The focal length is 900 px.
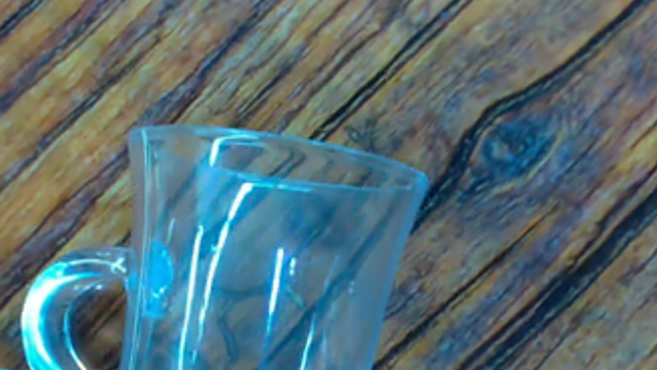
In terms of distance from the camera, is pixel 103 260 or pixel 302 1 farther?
pixel 302 1

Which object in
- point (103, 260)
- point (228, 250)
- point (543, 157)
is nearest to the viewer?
point (228, 250)

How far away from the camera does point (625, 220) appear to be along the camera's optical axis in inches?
12.88

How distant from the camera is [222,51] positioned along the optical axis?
1.078 ft

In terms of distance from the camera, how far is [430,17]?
0.34 metres

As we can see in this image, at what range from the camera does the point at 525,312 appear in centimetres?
32.0

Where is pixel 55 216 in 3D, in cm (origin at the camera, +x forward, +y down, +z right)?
(31.4, 1.1, -9.7)

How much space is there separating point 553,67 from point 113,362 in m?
0.19

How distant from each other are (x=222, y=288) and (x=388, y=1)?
0.12m

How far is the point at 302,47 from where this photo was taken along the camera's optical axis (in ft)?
1.08

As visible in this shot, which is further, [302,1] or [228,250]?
[302,1]

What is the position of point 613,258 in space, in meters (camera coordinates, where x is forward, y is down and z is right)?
(0.325, 0.026, 0.097)

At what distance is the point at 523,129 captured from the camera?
33.0 cm

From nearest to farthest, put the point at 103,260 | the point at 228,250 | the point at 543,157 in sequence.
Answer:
the point at 228,250 < the point at 103,260 < the point at 543,157

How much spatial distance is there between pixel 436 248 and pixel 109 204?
0.382ft

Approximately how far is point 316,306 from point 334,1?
0.385ft

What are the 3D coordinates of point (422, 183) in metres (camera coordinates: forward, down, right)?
(0.323, 0.000, 0.033)

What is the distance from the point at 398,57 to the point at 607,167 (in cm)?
8.2

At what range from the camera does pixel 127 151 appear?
1.048 ft

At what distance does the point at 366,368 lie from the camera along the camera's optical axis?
30.8 centimetres

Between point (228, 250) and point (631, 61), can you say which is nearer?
point (228, 250)

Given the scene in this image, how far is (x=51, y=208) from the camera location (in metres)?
0.32

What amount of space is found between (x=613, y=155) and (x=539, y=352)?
74 mm
